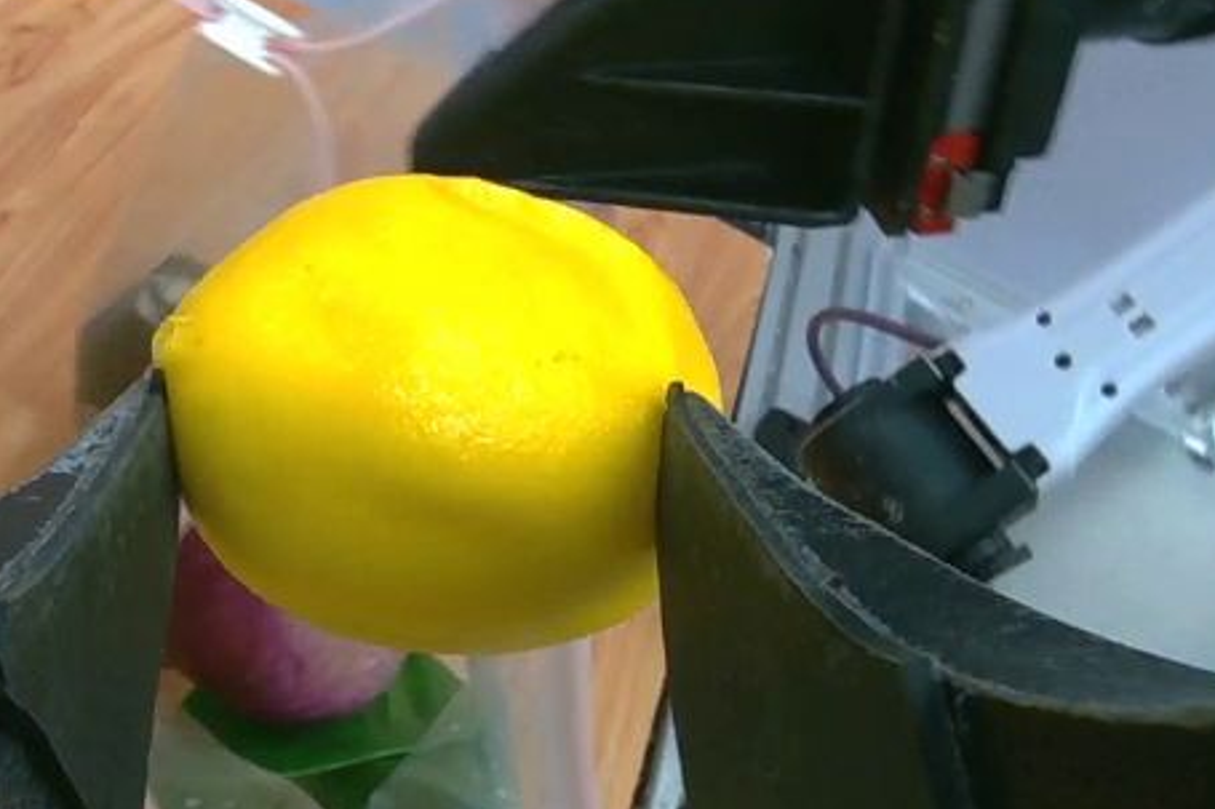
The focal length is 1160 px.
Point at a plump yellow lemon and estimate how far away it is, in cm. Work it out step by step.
Location: (428, 351)
Opposite edges: (351, 636), (495, 186)
Size in the image = sqrt((495 - 351)^2 + (636 - 186)^2) = 472 px
True size ≈ 5.8 cm
Distance from the camera = focal length * true size / size in the image = 1160 * 5.8 / 472 = 14.3 cm
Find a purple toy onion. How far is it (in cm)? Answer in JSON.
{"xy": [279, 666], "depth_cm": 22.8}
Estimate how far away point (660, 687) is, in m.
0.502
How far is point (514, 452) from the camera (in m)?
0.131
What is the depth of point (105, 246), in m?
0.560
